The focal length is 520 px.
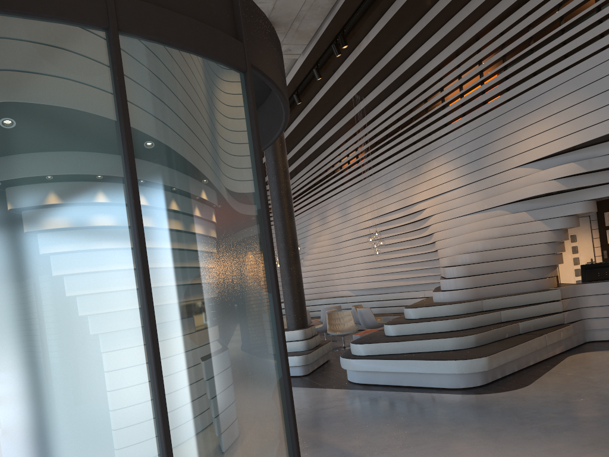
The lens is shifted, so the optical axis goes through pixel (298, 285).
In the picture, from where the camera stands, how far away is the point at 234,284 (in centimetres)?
198

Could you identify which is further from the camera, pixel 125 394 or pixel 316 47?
pixel 316 47

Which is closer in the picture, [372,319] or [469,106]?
[469,106]

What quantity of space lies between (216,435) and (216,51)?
1.43m

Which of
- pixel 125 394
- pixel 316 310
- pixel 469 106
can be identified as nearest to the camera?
pixel 125 394

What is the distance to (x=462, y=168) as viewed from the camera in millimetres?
9630

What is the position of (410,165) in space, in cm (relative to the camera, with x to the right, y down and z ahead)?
(242, -259, 1137)

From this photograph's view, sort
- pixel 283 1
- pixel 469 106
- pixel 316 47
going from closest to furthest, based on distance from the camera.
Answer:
pixel 283 1 → pixel 469 106 → pixel 316 47

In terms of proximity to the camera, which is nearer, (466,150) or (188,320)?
(188,320)

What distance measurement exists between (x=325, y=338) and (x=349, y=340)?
58cm

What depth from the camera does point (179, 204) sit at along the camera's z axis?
5.96ft

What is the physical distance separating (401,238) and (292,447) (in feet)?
35.9

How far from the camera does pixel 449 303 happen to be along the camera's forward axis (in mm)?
7734

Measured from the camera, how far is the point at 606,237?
10.3 metres

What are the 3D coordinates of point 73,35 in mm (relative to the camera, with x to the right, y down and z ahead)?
(-698, -775, 1627)

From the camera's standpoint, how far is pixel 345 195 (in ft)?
48.7

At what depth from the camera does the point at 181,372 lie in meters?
1.77

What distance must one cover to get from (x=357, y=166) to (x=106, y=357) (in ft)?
42.2

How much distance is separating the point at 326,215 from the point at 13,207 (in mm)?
15106

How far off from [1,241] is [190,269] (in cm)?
58

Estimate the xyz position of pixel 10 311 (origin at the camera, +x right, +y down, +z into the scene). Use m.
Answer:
(-0.82, 0.07, 1.50)

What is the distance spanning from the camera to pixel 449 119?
387 inches

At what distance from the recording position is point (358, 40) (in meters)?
10.0
